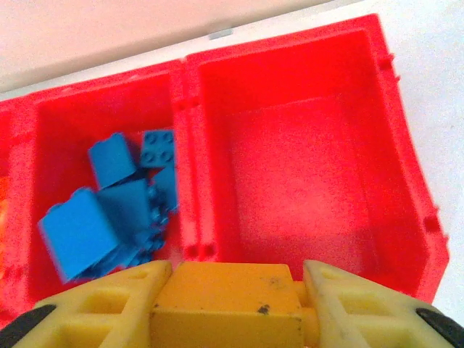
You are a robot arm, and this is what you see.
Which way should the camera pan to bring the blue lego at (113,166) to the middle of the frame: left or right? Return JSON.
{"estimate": "left"}

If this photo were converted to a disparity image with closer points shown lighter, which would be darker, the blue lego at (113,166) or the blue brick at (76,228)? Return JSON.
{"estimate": "the blue lego"}

